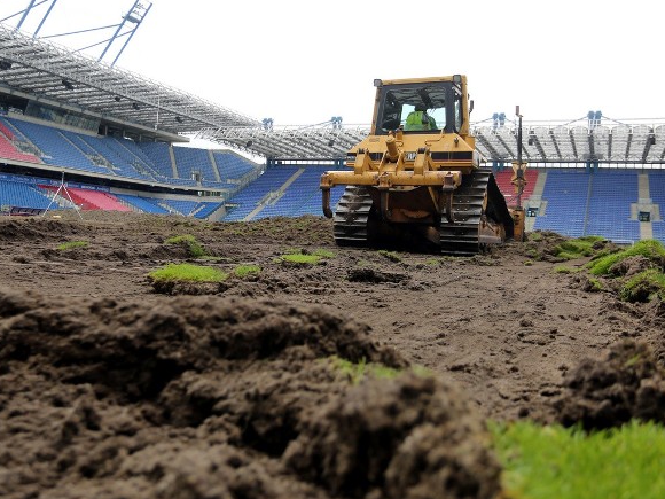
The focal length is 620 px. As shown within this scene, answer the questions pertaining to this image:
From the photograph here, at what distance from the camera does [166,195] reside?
173ft

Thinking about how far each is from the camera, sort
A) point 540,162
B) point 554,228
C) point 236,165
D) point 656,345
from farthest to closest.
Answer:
point 236,165 → point 540,162 → point 554,228 → point 656,345

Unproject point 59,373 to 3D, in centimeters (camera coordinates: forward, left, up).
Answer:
(273, 121, -55)

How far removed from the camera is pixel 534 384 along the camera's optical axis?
343cm

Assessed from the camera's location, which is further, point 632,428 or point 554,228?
point 554,228

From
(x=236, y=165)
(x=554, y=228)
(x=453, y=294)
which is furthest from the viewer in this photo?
(x=236, y=165)

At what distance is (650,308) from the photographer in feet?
20.8

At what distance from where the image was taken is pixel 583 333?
16.9ft

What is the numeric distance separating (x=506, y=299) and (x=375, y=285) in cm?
150

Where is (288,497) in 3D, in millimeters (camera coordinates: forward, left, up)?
(1814, 129, -714)

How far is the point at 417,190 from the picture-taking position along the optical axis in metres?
11.9

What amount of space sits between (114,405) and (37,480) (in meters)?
0.52

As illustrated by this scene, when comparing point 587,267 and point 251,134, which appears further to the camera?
point 251,134

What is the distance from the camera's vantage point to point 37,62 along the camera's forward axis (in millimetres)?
39321

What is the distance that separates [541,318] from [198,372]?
3883 mm

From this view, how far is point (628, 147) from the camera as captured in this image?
44111 mm

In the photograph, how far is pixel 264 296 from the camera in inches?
221

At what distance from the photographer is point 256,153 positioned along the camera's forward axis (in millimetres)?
56007

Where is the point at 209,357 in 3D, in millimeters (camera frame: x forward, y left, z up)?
(2784, 553, -482)

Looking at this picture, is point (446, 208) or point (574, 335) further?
point (446, 208)

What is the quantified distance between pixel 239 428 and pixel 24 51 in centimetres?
4194

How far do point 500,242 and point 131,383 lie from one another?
13.2 meters

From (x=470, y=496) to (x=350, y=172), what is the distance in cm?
1062
